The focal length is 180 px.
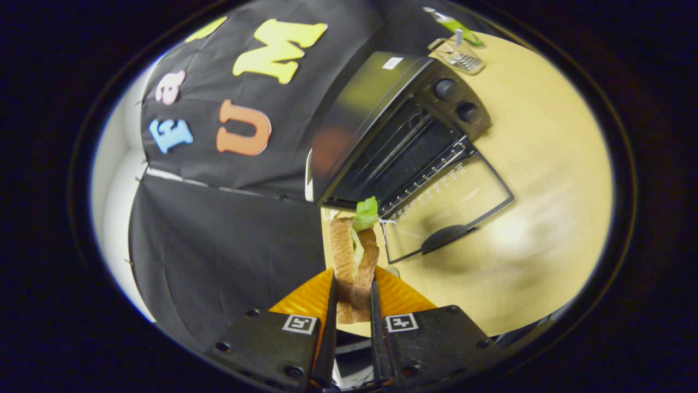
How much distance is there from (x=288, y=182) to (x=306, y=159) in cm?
21.7

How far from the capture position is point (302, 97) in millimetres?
577

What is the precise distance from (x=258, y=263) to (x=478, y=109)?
1124 millimetres

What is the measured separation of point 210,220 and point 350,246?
1104 mm

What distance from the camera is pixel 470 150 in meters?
0.248

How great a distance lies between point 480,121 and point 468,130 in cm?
3.1

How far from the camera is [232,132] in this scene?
0.652 meters

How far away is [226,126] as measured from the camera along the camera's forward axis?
24.24 inches

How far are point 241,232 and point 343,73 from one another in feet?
3.474

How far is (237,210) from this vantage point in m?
0.920

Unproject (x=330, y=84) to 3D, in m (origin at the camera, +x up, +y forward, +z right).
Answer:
(0.513, 0.542, -0.091)

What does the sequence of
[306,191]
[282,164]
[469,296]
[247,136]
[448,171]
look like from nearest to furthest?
[469,296] < [448,171] < [306,191] < [247,136] < [282,164]

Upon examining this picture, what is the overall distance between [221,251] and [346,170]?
96.8 cm

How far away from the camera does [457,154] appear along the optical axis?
10.06 inches

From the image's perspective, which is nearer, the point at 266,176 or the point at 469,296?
the point at 469,296

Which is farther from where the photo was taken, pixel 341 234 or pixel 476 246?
pixel 476 246

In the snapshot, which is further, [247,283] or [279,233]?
[279,233]

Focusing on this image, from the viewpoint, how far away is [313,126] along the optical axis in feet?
2.304

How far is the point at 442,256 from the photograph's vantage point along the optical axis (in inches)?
10.98

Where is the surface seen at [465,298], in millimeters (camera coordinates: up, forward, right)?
(-190, 199, 187)

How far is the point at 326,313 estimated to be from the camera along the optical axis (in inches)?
2.88

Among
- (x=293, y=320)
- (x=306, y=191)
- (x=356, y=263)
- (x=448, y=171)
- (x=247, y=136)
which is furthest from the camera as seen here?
(x=247, y=136)

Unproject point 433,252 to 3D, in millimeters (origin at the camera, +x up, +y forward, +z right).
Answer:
(-118, 298, 153)
